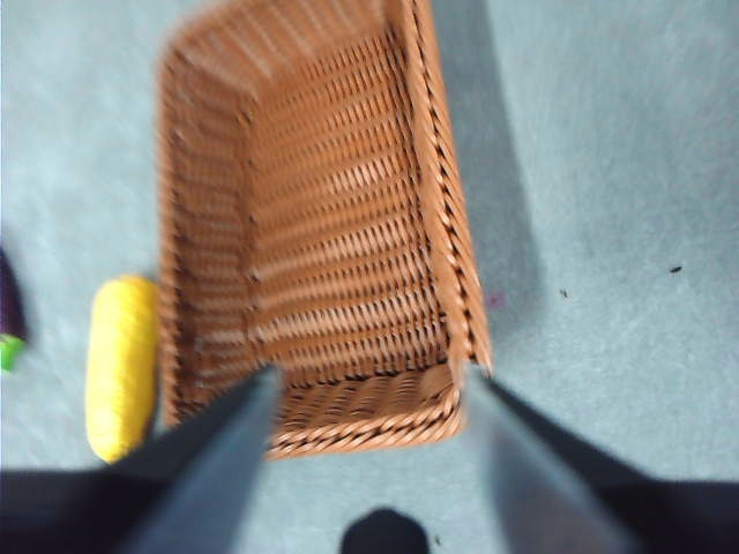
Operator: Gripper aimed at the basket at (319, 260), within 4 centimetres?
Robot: No.
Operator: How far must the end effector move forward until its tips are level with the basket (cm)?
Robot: 19.9 centimetres.
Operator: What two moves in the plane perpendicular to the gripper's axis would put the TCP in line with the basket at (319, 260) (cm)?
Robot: 3.8 centimetres left; 3.9 centimetres down.
